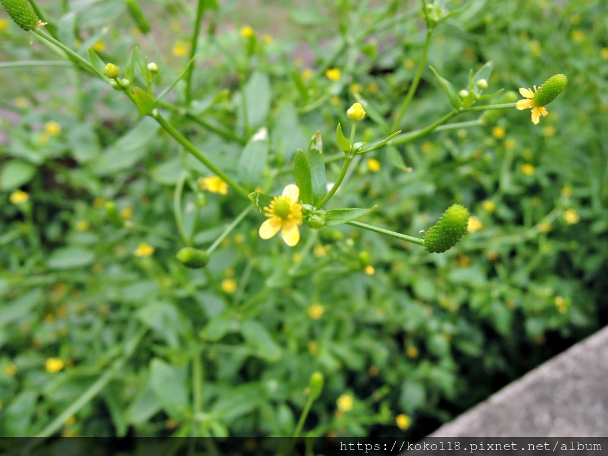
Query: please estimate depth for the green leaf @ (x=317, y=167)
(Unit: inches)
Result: 3.7 inches
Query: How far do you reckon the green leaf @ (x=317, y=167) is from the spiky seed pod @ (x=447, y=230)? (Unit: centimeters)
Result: 2.3 centimeters
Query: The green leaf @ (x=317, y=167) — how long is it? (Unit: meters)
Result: 0.011 meters
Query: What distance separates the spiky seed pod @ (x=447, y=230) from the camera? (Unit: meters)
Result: 0.084 meters
